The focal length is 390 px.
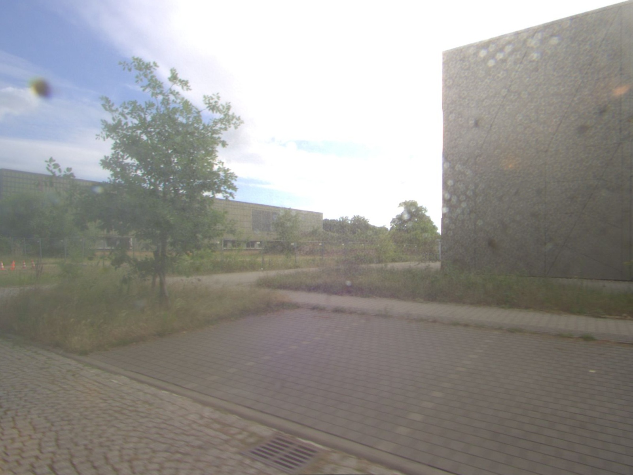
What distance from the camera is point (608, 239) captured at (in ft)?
45.6

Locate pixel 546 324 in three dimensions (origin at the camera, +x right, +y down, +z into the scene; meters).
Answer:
(4.48, 1.63, 7.33)

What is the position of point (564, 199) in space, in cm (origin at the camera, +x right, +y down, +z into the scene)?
(973, -143, 1480)

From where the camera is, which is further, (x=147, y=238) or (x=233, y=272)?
(x=233, y=272)

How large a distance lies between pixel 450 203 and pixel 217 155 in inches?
446

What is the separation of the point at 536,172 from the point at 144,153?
14.4 meters

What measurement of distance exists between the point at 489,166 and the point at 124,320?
15.1 m

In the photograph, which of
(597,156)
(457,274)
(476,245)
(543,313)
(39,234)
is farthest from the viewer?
(39,234)

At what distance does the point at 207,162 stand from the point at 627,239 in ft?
48.1

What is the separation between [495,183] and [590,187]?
3446 mm

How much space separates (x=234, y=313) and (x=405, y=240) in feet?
218

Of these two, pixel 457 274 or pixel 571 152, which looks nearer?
pixel 457 274

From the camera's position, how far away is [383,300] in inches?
408

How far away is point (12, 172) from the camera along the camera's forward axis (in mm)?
49787

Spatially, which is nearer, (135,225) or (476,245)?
(135,225)

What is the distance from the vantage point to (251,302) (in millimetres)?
9029

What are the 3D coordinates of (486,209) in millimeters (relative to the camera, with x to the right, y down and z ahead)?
(7402, -1153, 16522)

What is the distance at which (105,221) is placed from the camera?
8459mm

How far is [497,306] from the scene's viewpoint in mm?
9202

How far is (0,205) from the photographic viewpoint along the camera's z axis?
140ft

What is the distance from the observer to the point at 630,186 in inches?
535

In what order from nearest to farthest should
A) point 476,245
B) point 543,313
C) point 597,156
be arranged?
point 543,313 → point 597,156 → point 476,245

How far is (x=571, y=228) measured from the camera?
14.7 meters
